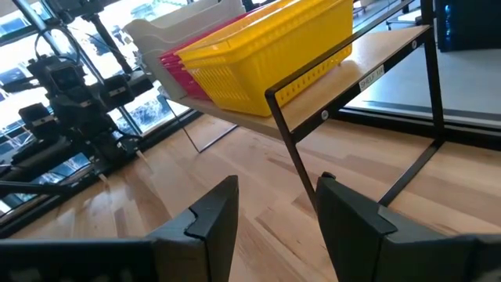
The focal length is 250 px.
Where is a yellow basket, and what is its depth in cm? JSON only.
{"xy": [247, 56], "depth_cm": 19.0}
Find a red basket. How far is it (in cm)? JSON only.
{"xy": [167, 59], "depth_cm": 33.5}
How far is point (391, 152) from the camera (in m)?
0.34
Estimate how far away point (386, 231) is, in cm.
6.1
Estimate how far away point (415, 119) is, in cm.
35.1
